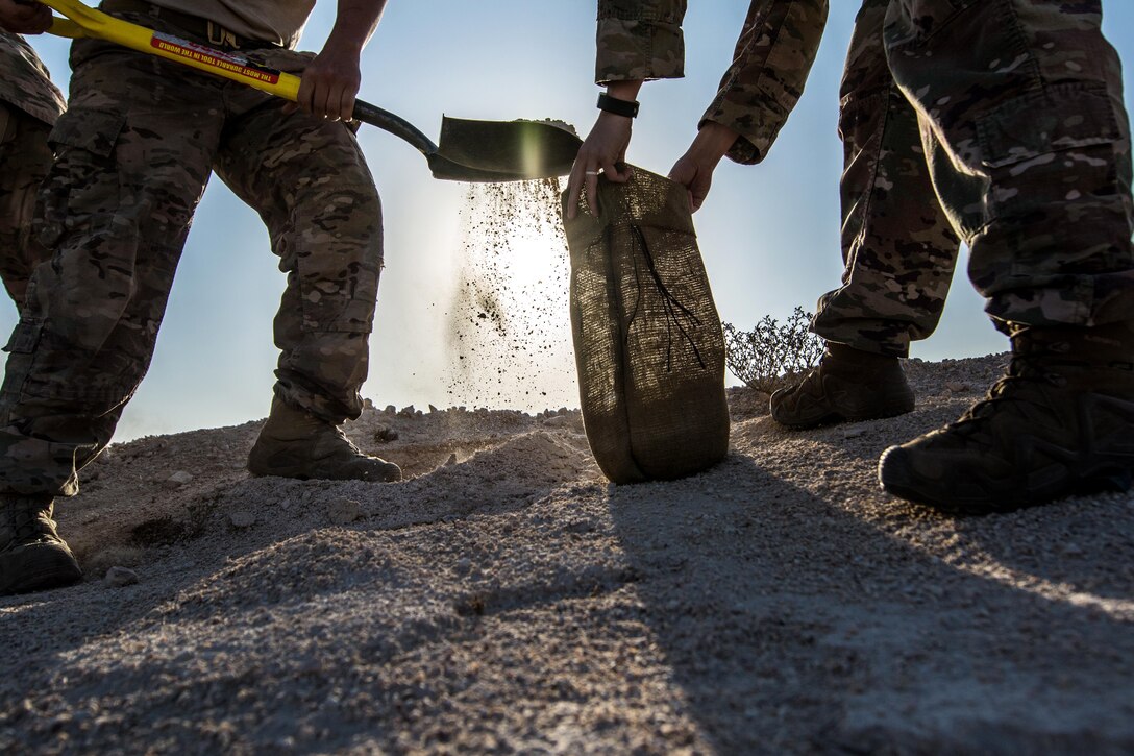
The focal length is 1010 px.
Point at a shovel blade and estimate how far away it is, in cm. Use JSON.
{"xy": [503, 150], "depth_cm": 208.4}
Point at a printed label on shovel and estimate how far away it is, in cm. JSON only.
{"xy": [214, 58], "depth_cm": 187.9}
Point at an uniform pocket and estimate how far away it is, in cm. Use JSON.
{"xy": [1046, 124], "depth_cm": 127.6}
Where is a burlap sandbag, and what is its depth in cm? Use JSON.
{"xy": [646, 334], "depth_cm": 164.1}
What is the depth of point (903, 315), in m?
1.765
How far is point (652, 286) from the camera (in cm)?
165.1
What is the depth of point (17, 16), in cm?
187.8
